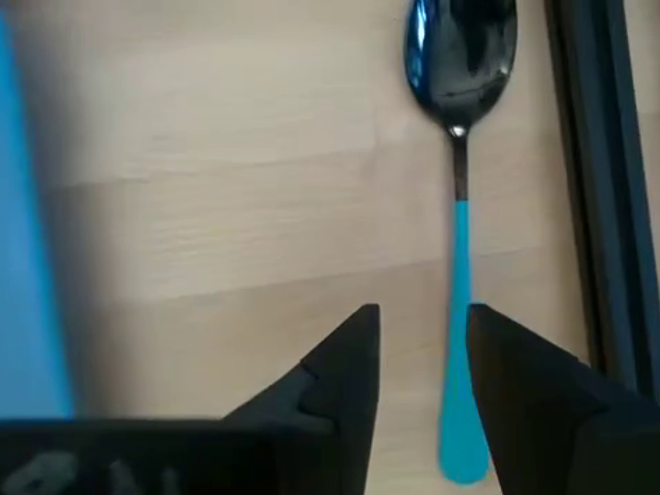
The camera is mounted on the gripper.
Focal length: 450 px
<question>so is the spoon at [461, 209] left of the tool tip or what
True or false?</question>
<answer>False.</answer>
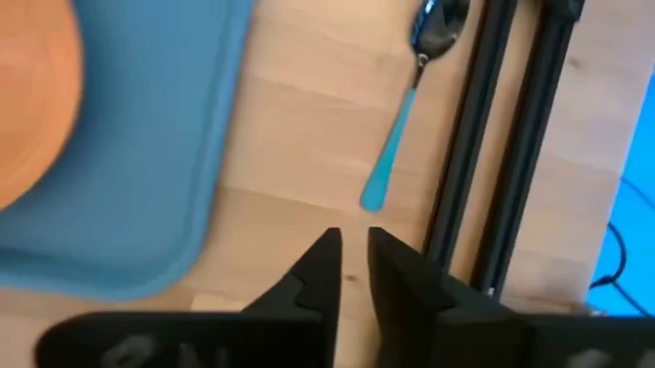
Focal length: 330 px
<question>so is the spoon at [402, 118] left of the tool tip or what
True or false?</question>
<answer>False.</answer>
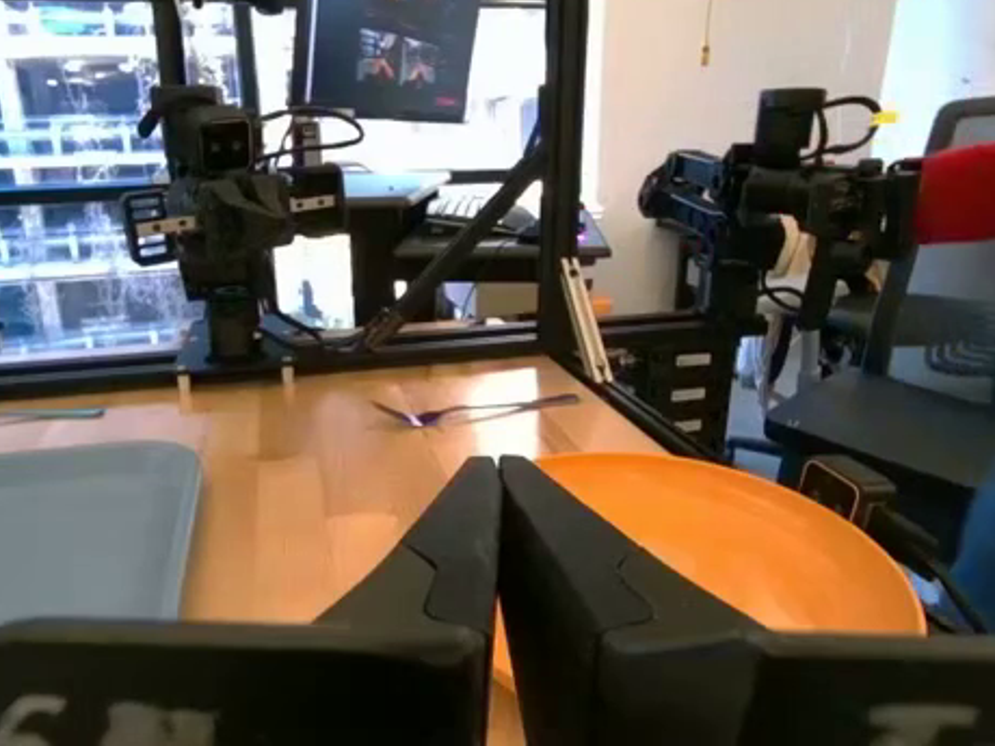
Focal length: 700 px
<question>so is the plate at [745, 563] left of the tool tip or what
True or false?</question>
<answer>False.</answer>
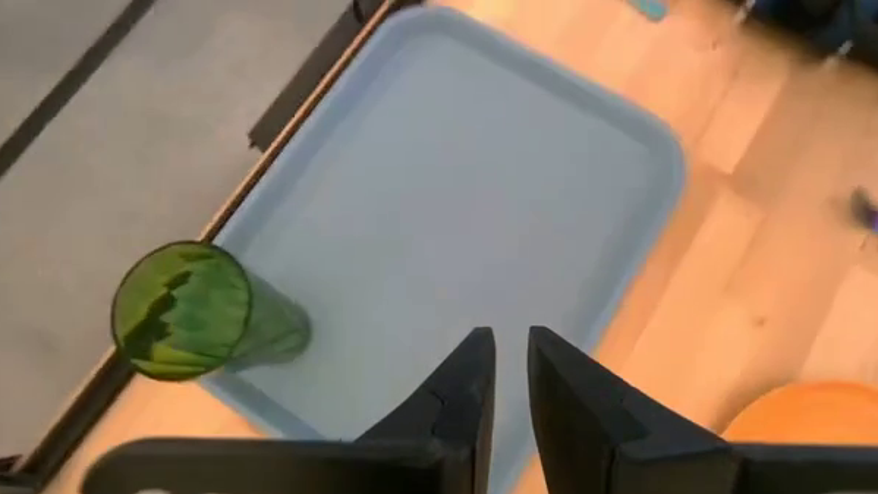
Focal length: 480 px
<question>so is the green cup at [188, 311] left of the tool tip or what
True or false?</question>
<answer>True.</answer>
